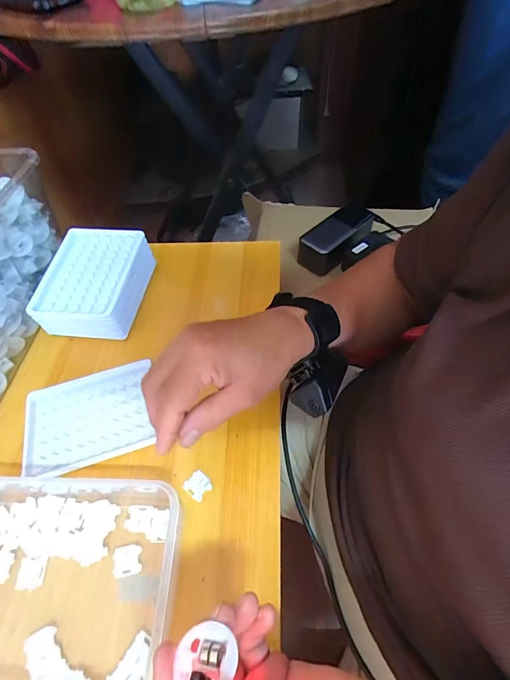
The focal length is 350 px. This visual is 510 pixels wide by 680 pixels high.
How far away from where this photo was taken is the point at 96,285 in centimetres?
39.7

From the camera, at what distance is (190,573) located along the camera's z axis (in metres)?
0.27

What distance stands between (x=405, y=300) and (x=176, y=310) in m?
0.31

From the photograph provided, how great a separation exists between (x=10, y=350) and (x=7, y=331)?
2.6 centimetres

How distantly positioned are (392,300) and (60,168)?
154.0 centimetres

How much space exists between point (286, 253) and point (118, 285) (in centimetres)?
27.4

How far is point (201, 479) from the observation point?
313 mm

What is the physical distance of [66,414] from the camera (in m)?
0.35

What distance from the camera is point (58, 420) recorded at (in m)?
0.35

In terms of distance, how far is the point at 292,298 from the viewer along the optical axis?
316 millimetres

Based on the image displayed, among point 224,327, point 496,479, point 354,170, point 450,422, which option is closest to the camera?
point 496,479

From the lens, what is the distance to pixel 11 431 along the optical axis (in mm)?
354

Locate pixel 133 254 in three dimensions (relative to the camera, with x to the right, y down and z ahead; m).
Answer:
(-0.145, -0.102, 0.418)

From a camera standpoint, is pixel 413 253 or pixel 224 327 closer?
pixel 224 327

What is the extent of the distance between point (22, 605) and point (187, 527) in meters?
0.13

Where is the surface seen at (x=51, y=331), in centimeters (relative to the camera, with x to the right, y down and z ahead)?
(-23.1, -1.0, 39.7)

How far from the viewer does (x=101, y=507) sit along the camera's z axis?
299mm

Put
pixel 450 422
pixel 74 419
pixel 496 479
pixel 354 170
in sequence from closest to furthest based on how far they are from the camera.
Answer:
pixel 496 479 < pixel 450 422 < pixel 74 419 < pixel 354 170

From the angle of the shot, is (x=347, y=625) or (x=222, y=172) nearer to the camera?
(x=347, y=625)

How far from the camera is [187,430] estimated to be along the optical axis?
0.25 metres

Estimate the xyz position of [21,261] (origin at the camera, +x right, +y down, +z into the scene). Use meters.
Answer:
(-0.262, -0.087, 0.393)

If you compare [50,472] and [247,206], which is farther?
[247,206]

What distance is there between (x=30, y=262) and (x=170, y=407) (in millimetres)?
291
